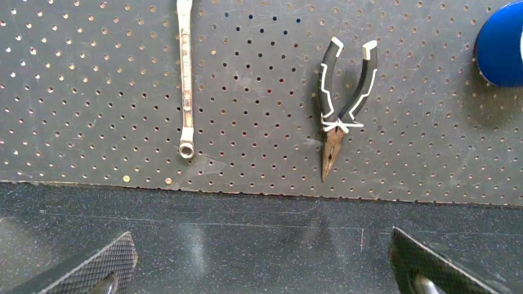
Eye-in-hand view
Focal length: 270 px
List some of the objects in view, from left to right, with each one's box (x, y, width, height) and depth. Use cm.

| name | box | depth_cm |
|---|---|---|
| metal wrench | [177, 0, 17, 158] | 31.8 |
| needle nose pliers | [318, 37, 60, 145] | 28.4 |
| blue tape roll | [475, 1, 48, 86] | 27.0 |

